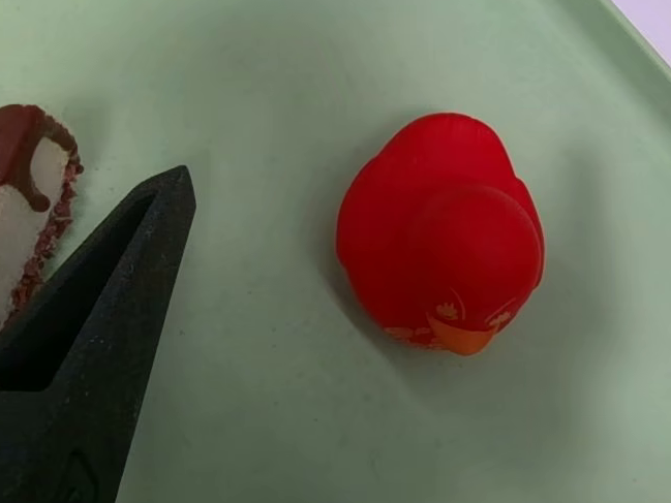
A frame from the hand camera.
Euclidean distance pixel (572, 123) to pixel (650, 476) (m) = 0.091
Euclidean distance pixel (415, 338) to the duck at (440, 232) (m) = 0.026
Euclidean distance pixel (157, 440) to pixel (607, 135) (m) = 0.136
Euclidean distance pixel (618, 482) to pixel (284, 230) (m) = 0.098
depth reading for the duck at (440, 232) (m) = 0.122
pixel (607, 135) observed depth (m) = 0.177
camera depth of pixel (572, 123) (m) = 0.176
camera-to-pixel (415, 338) distance (m) = 0.138
